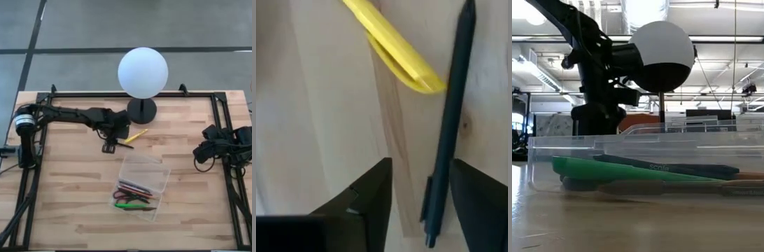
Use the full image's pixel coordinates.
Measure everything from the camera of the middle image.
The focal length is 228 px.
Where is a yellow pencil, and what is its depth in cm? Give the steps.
Position in the image: (395, 48)
Edges: (380, 57), (402, 36)
Apparent size = sqrt((402 - 380)^2 + (57 - 36)^2) = 30 px
Real size: about 1.7 cm
Depth = focal length * real size / apparent size = 228 * 1.7 / 30 = 12.9 cm
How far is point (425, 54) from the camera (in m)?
0.13
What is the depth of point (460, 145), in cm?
13.7
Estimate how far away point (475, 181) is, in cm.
7.9
